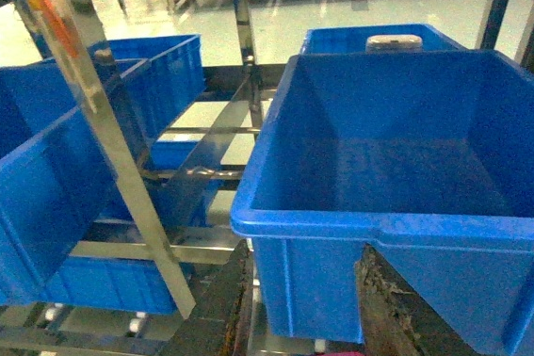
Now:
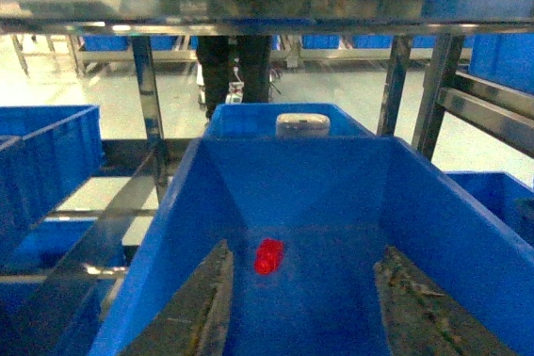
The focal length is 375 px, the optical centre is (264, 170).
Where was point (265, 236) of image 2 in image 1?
[355, 147]
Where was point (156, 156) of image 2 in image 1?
[251, 81]
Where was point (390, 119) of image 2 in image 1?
[490, 37]
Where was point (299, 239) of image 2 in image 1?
[387, 150]
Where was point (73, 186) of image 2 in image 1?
[182, 107]
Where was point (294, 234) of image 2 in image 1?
[382, 145]
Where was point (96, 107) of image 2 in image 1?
[197, 37]
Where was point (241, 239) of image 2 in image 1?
[334, 148]
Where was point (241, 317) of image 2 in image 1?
[335, 207]
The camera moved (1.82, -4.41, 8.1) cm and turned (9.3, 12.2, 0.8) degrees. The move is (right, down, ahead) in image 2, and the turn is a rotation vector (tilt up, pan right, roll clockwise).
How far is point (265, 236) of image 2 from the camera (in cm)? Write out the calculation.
Match in image 1: (355, 147)
Lens distortion: small
Without the rotation = (355, 147) rotated by (-9.3, -12.2, -0.8) degrees = (274, 207)
Disparity in y = 207 − 236 = -29 px
Pixels from centre = 207 − 170 = 37 px
Depth = (focal length × move down − pixels from centre × move ahead) / disparity = (375 × (-4.41) − 37 × 8.1) / (-29) = (-1653.75 − 299.7) / (-29) = -1953.45 / (-29) = 67.4 cm
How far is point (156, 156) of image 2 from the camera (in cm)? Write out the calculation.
Match in image 1: (251, 81)
Lens distortion: small
Without the rotation = (251, 81) rotated by (-9.3, -12.2, -0.8) degrees = (170, 143)
Disparity in x = 170 − 156 = 14 px
Pixels from centre = 170 − 264 = -94 px
Depth = (focal length × move right − pixels from centre × move ahead) / disparity = (375 × 1.82 − (-94) × 8.1) / 14 = (682.5 − (-761.4)) / 14 = 1443.9 / 14 = 103.1 cm
